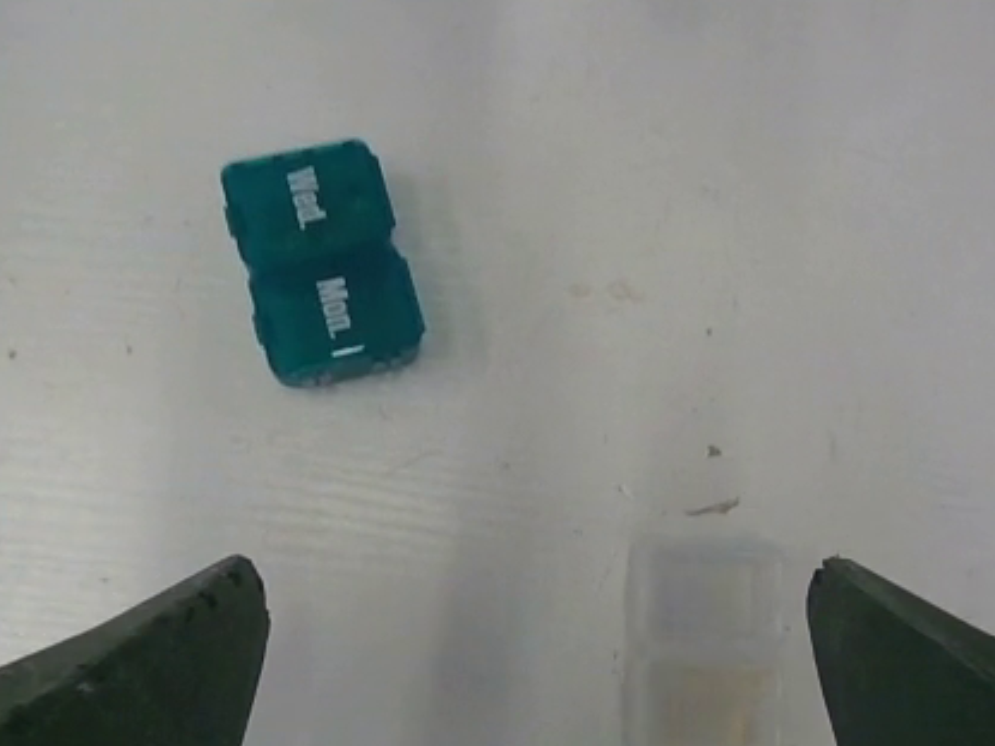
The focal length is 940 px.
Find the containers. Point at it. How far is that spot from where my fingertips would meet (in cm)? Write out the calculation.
Where the fingertips would meet: at (538, 580), depth ≈ 14.9 cm
Containers: at (706, 651), depth ≈ 26.0 cm
Forward = object depth - fingertip depth = 26.0 - 14.9 = 11.1 cm
Right of the fingertips ≈ 4.6 cm
Down from the fingertips ≈ 3.3 cm
Straight-line distance = √(forward² + right² + down²) = √(11.1² + 4.6² + 3.3²) = 12.5 cm
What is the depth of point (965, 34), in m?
0.30
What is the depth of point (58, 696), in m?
0.09
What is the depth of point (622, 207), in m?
0.27
